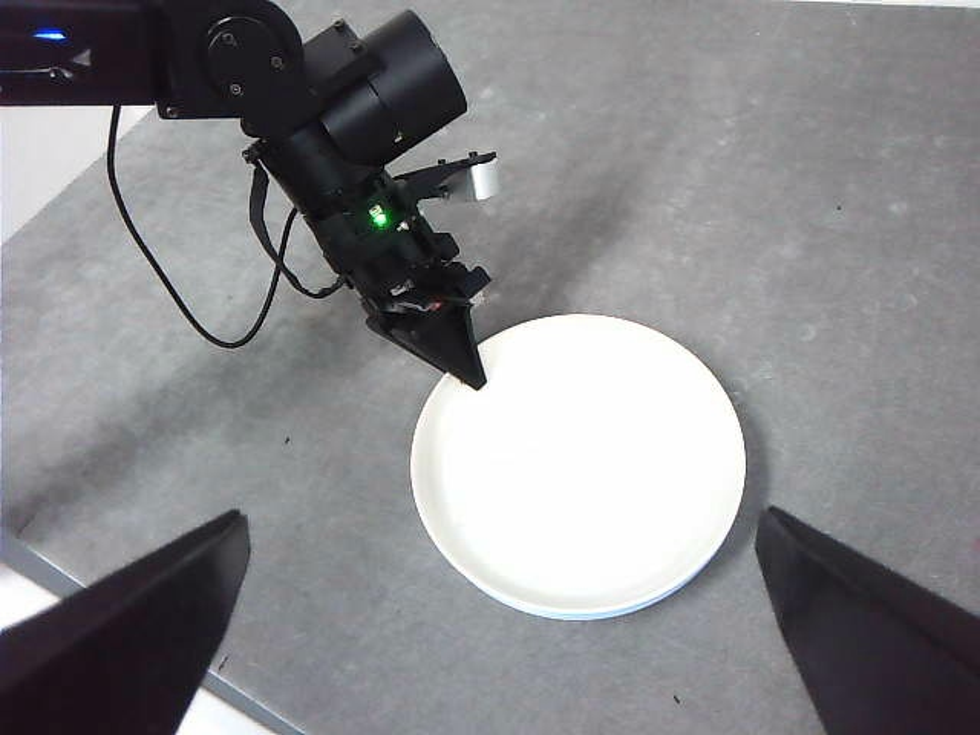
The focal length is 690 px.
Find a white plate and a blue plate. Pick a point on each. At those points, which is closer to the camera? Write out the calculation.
White plate: at (582, 460), depth ≈ 45.6 cm
Blue plate: at (614, 608), depth ≈ 38.4 cm
Compare the depths: 38.4 < 45.6
Closer: blue plate
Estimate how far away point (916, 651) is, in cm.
8.1
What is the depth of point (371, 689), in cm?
40.8
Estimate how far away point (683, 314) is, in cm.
51.0
